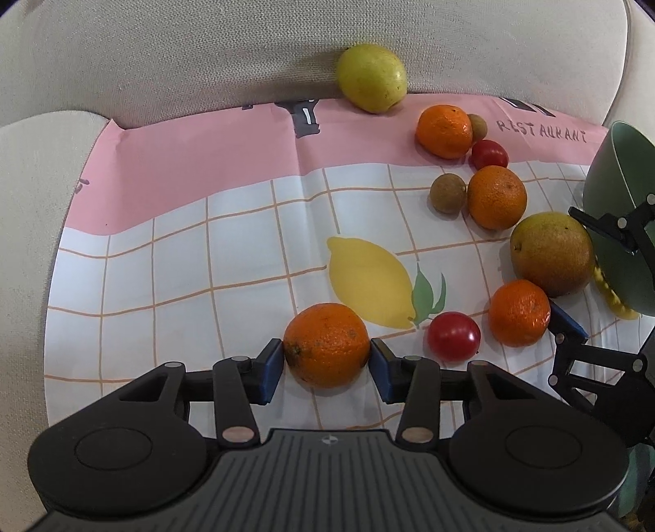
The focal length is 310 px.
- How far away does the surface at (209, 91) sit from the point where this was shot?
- I'd estimate 0.245 meters.
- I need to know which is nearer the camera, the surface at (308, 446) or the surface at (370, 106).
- the surface at (308, 446)
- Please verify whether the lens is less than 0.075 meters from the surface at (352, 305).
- no
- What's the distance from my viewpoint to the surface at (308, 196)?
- About 0.198 meters from the camera.
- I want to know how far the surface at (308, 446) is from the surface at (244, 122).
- Roughly 0.257 meters in a straight line.
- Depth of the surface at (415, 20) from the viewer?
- Around 0.213 meters.
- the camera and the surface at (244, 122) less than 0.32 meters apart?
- yes
